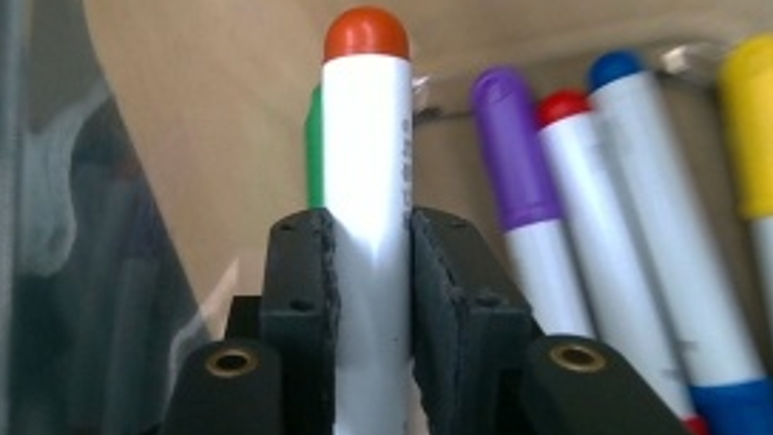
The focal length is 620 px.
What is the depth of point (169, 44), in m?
0.240
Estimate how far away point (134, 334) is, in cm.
22.7
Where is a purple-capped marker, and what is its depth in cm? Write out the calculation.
Pixel: (524, 200)
Opposite edges: (499, 212), (554, 197)
Span in pixels = √((554 - 499)² + (212 - 197)²) = 57 px
Real span ≈ 1.5 cm
Distance from the camera = focal length × real span / span in pixels = 620 × 1.5 / 57 = 16.3 cm
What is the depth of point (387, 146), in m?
0.103
